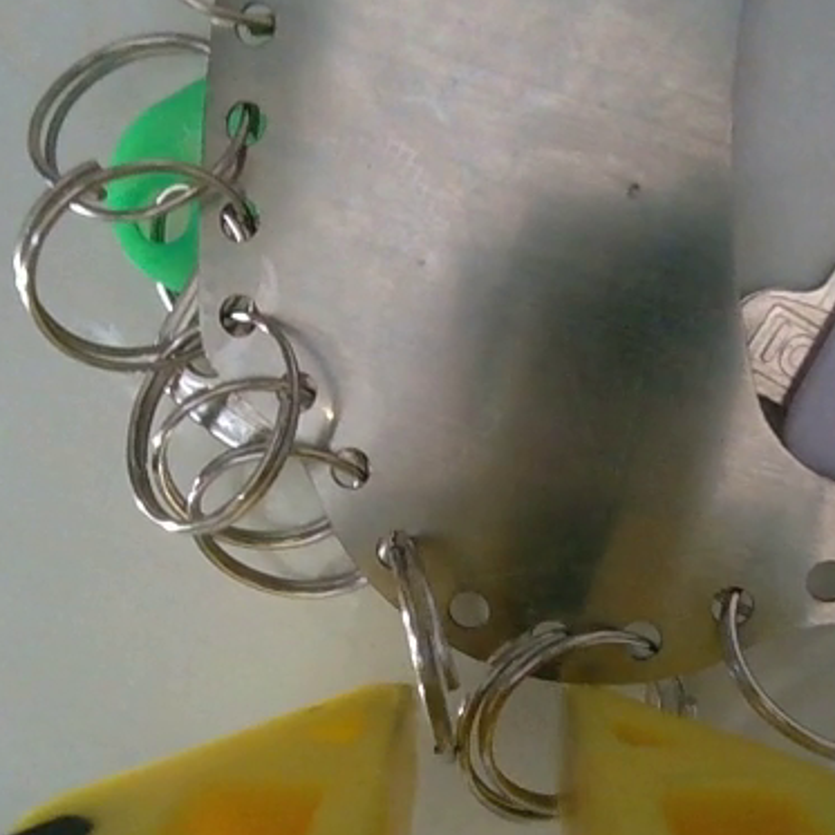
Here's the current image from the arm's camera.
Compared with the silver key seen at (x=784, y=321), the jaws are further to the left in the image.
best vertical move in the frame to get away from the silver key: down
